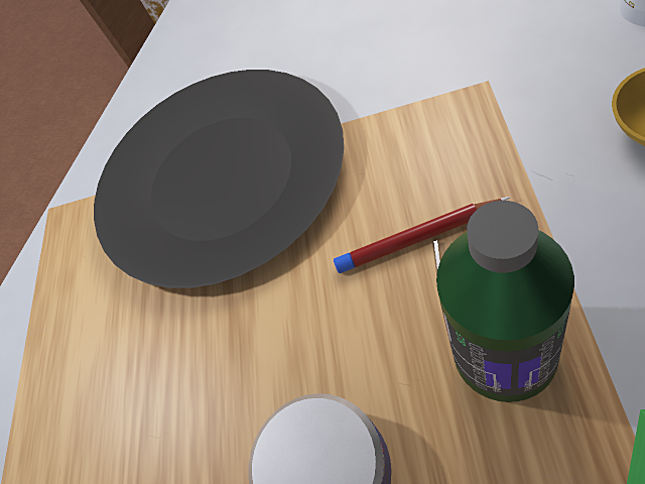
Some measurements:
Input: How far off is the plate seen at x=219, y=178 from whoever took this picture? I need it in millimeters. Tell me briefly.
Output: The plate seen at x=219, y=178 lies at roughly 526 mm from the camera.
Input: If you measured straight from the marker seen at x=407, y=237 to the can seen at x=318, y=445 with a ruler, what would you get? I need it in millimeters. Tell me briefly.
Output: From the marker seen at x=407, y=237 to the can seen at x=318, y=445 it is 165 mm.
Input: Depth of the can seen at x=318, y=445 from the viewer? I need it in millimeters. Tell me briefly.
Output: The can seen at x=318, y=445 is at a depth of 348 mm.
